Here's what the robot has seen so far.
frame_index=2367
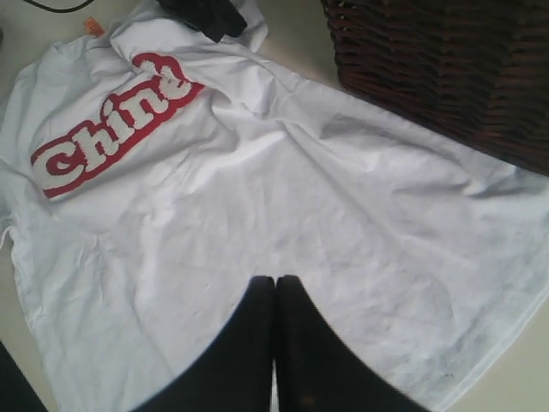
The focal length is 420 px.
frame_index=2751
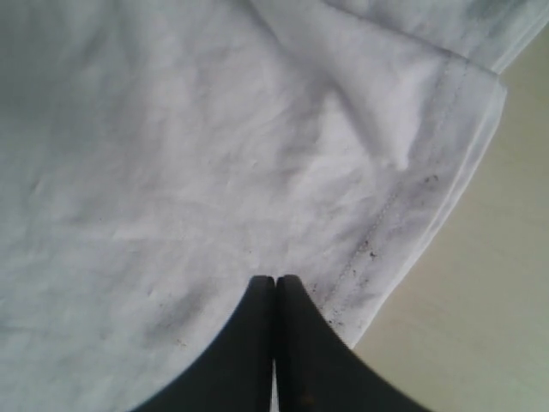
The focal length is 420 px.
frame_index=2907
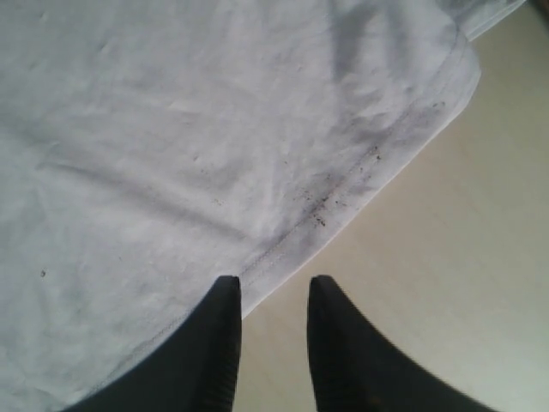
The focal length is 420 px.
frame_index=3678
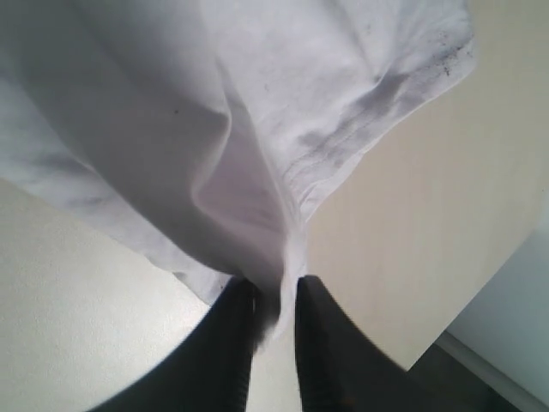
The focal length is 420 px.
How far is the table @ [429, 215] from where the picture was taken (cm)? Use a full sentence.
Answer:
From the lens, the table @ [429, 215] is about 37.5 cm away.
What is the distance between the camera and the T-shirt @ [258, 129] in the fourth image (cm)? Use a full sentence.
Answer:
Relative to the camera, the T-shirt @ [258, 129] in the fourth image sits at a depth of 19.7 cm.
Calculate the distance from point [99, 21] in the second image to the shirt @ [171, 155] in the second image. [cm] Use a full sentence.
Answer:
The 3D distance between point [99, 21] in the second image and the shirt @ [171, 155] in the second image comes to 7.0 cm.
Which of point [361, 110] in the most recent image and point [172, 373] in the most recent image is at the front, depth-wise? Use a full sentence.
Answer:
Comparing point [361, 110] in the most recent image with point [172, 373] in the most recent image, the nearer to the camera is point [172, 373] in the most recent image.
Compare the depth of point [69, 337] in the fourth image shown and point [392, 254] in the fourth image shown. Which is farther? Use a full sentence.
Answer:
In terms of distance to the camera, between point [69, 337] in the fourth image shown and point [392, 254] in the fourth image shown the larger belongs to point [392, 254] in the fourth image shown.
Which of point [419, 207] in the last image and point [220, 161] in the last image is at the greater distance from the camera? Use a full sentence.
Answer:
From the camera's viewpoint, the farther of point [419, 207] in the last image and point [220, 161] in the last image is point [419, 207] in the last image.
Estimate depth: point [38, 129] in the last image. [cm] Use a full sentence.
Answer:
Point [38, 129] in the last image has a depth from the camera of 13.6 cm.
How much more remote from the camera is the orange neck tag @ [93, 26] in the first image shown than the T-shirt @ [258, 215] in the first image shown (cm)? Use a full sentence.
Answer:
The offset in depth of the orange neck tag @ [93, 26] in the first image shown relative to the T-shirt @ [258, 215] in the first image shown is 16.2 cm.
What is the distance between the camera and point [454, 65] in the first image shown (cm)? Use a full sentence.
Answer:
The camera is separated from point [454, 65] in the first image shown by 28.5 cm.
